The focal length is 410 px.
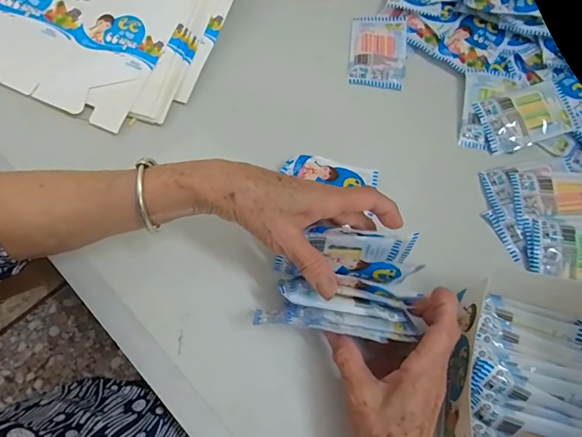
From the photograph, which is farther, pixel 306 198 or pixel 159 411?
pixel 159 411

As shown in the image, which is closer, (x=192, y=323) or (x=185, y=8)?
(x=192, y=323)

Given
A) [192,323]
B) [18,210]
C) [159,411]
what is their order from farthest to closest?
1. [159,411]
2. [192,323]
3. [18,210]

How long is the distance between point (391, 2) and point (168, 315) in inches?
17.80

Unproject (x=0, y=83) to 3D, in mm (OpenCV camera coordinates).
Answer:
(-308, -143, 434)

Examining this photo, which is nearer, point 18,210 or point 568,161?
point 18,210

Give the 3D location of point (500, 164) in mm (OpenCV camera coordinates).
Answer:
(227, -59, 452)

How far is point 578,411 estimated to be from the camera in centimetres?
31.6

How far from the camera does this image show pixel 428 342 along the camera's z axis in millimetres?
293

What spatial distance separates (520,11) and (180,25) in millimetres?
389

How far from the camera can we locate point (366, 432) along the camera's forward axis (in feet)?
0.910

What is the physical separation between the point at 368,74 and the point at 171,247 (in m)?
0.300

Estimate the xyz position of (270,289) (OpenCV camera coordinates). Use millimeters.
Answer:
(-19, 66, 380)

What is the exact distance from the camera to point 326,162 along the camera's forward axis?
43.5cm

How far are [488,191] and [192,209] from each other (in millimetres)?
312

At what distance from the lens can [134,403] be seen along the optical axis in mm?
415

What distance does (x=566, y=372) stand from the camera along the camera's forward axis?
328 mm

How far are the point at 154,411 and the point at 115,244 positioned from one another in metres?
0.174

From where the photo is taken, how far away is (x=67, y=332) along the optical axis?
3.150ft

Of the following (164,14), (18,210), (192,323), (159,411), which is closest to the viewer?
(18,210)

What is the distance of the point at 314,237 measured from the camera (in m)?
0.345

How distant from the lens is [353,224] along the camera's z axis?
34.8cm

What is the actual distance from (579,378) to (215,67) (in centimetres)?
45.2
